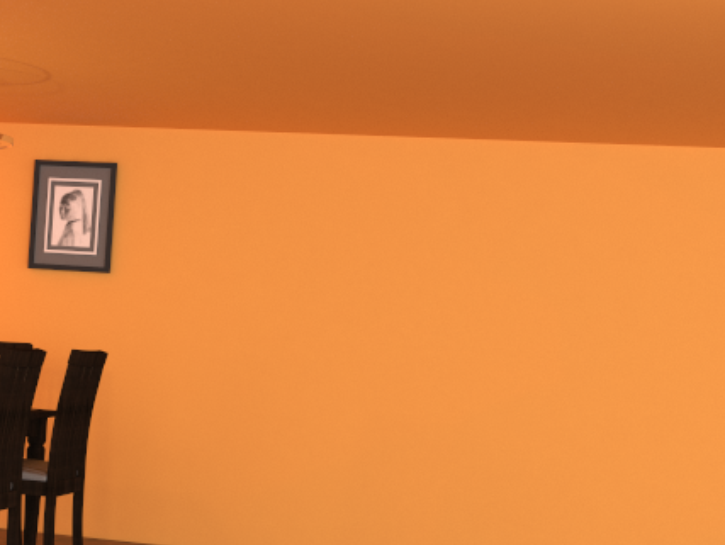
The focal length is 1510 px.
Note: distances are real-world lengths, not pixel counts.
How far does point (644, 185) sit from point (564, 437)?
39.5 inches

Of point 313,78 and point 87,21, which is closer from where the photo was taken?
point 87,21

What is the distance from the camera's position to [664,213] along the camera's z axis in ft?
19.3

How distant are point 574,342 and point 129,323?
5.89 ft

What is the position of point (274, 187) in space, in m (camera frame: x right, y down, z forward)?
(-0.36, -0.34, 6.12)

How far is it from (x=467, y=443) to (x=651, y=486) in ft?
2.32

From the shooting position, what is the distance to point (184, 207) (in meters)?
6.17

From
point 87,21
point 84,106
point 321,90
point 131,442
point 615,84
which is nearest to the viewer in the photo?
point 87,21

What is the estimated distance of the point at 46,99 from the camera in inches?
221

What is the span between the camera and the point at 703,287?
5841 mm

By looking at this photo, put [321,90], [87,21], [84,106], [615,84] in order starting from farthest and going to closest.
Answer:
[84,106]
[321,90]
[615,84]
[87,21]

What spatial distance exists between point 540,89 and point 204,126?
1.72 meters

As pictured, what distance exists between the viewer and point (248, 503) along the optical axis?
6056mm

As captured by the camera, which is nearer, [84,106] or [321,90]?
[321,90]

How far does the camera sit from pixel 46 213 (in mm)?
6240

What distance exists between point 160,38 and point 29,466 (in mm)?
1434

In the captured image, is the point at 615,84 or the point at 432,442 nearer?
the point at 615,84

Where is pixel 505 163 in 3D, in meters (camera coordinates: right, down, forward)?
(0.55, -0.42, 5.98)

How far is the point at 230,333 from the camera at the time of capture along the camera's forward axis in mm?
6112

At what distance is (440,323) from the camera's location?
5.98m

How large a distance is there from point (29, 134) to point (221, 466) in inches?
63.5

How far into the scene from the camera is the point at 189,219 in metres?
6.17

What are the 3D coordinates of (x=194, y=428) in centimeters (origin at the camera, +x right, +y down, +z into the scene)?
(-69, 64, 611)
